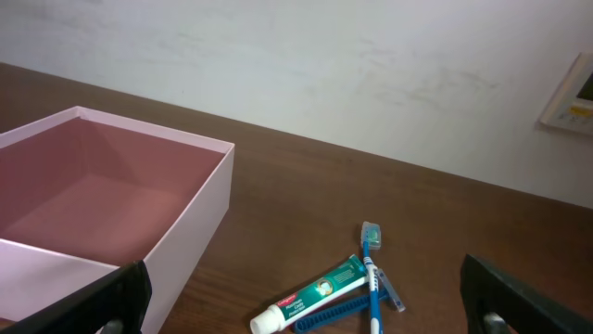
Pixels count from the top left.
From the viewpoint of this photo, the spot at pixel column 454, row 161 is 61.2 centimeters away.
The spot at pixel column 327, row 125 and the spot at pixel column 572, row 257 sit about 44.6 centimeters from each other.
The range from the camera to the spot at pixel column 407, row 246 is 39.2 centimeters.
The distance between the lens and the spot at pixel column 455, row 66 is 53.0 centimeters.
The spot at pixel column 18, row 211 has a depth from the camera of 30.6 centimeters.
